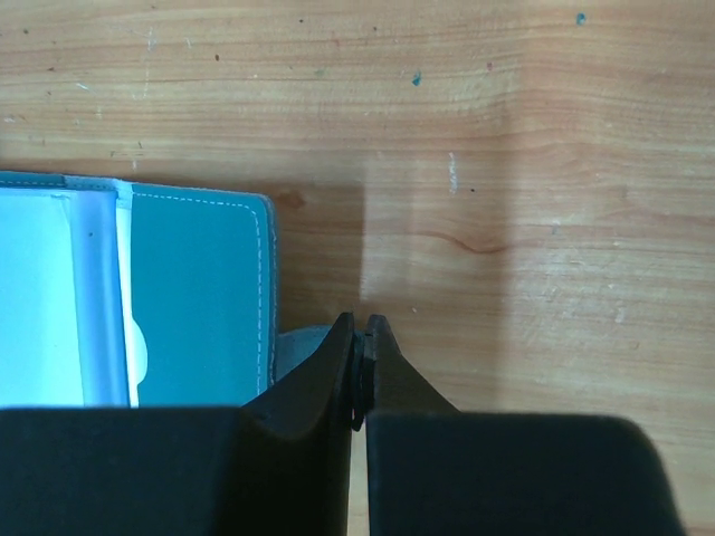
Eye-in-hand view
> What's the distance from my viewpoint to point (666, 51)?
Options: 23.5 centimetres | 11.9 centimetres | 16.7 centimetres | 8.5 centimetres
11.9 centimetres
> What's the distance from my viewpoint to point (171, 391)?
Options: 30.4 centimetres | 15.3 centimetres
15.3 centimetres
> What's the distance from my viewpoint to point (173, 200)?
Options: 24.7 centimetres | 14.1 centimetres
14.1 centimetres
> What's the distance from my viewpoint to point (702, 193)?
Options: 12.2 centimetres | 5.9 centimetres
12.2 centimetres
